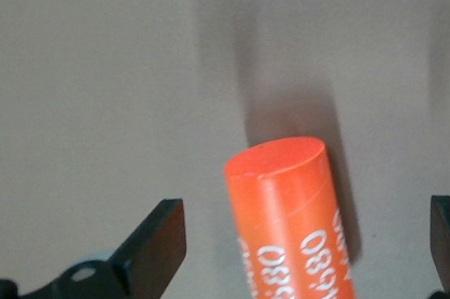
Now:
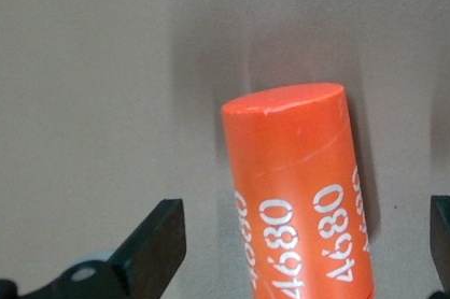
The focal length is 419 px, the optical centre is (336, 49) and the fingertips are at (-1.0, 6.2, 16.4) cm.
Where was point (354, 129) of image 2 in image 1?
[335, 174]
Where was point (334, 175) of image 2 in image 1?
[317, 223]
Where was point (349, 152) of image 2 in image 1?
[330, 201]
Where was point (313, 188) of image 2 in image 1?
[300, 235]
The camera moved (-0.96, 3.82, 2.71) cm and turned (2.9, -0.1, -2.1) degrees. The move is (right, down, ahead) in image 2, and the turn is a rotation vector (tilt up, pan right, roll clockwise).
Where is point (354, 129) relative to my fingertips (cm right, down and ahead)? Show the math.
Same point in image 1: (335, 174)
Lens distortion: small
Without the rotation = (335, 174) rotated by (-2.9, 0.1, 2.1) degrees = (331, 197)
Shift in y = 197 - 129 = 68 px
Pixels from centre = 197 - 49 = 148 px
Depth = (focal length · move down - pixels from centre · move ahead) / shift = (419 · 3.82 - 148 · 2.71) / 68 = (1600.58 - 401.08) / 68 = 1199.5 / 68 = 17.6 cm
Right of the camera = (x - centre x) · depth / focal length = (354 - 336) · 17.6 / 419 = 0.8 cm
Down from the camera = (y - centre y) · depth / focal length = (129 - 49) · 17.6 / 419 = 3.4 cm
From the fingertips = (right, down, depth) - fingertips = (0.8, 3.4, 17.6) - (-1.0, 6.2, 16.4) = (1.8, -2.8, 1.2) cm
Between the fingers? no
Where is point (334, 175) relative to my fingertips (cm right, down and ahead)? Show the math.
Same point in image 1: (317, 223)
Lens distortion: small
Without the rotation = (317, 223) rotated by (-2.9, 0.1, 2.1) degrees = (310, 248)
Shift in y = 248 - 175 = 73 px
Pixels from centre = 248 - 49 = 199 px
Depth = (focal length · move down - pixels from centre · move ahead) / shift = (419 · 3.82 - 199 · 2.71) / 73 = (1600.58 - 539.29) / 73 = 1061.29 / 73 = 14.5 cm
Right of the camera = (x - centre x) · depth / focal length = (334 - 336) · 14.5 / 419 = -0.1 cm
Down from the camera = (y - centre y) · depth / focal length = (175 - 49) · 14.5 / 419 = 4.4 cm
From the fingertips = (right, down, depth) - fingertips = (-0.1, 4.4, 14.5) - (-1.0, 6.2, 16.4) = (0.9, -1.8, -1.9) cm
Between the fingers? no
